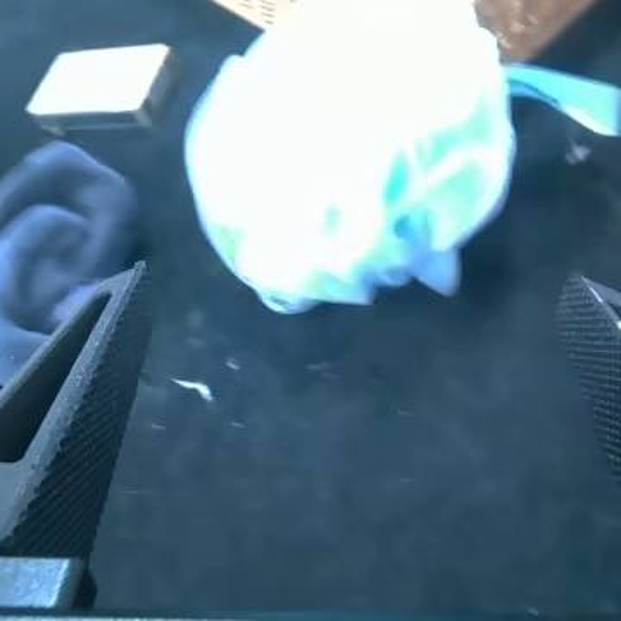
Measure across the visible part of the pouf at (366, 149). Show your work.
Physical span ≈ 14.3 cm
Edges: (237, 275), (487, 32)
Apparent span = √((487 - 237)² + (275 - 32)²) = 349 px
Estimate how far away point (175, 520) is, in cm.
24.5
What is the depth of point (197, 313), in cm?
29.5
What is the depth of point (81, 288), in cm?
30.0
